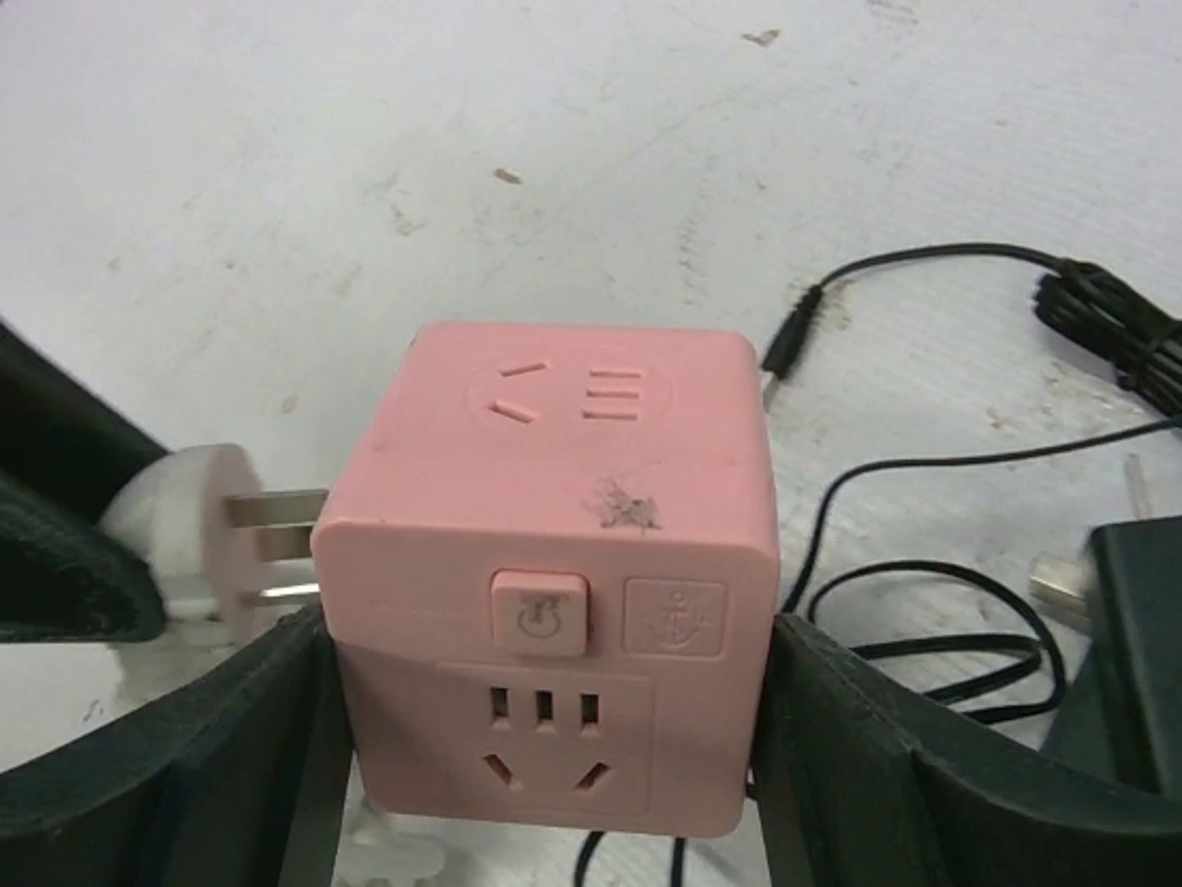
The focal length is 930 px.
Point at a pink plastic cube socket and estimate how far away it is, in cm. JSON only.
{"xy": [546, 535], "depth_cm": 11.2}
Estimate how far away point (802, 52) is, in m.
0.279
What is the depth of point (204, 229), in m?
0.378
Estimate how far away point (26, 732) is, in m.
0.342
